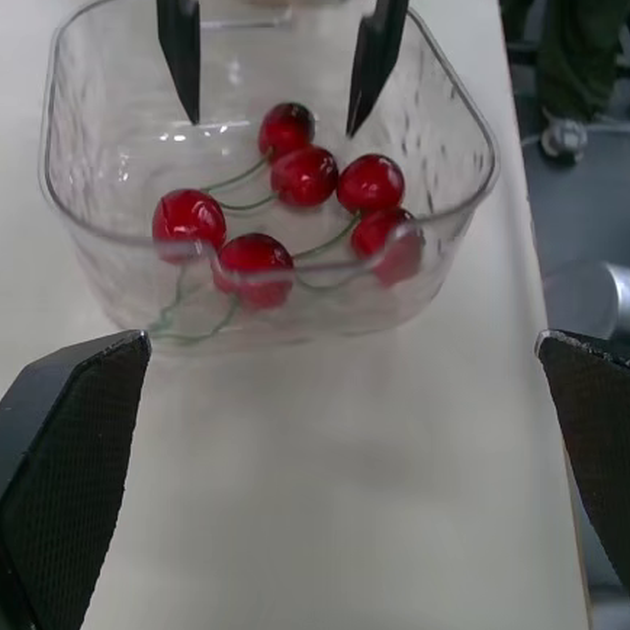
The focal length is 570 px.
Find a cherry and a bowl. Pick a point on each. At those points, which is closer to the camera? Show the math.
Cherry: at (248, 254), depth ≈ 23.4 cm
Bowl: at (122, 145), depth ≈ 28.8 cm
Comparison: 23.4 < 28.8
Closer: cherry
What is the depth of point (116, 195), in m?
0.268
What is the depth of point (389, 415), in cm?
21.8
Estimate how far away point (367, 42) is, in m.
0.236
